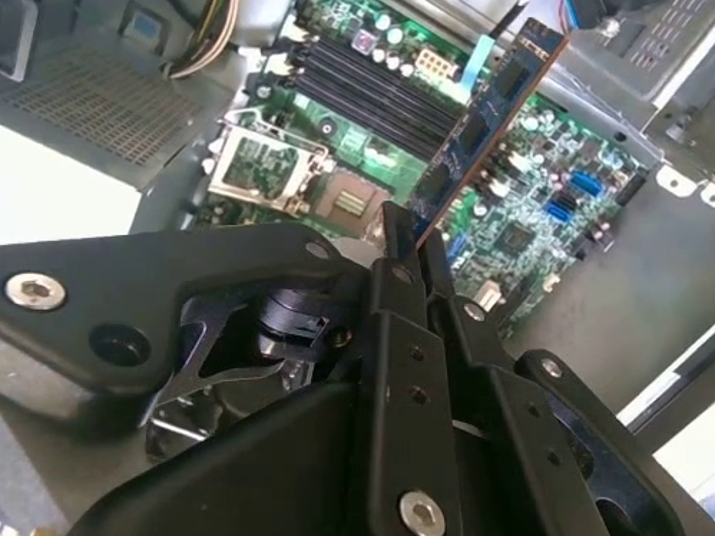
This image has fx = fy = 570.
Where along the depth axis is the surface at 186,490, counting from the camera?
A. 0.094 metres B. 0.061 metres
B
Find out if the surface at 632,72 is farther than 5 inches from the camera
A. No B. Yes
B
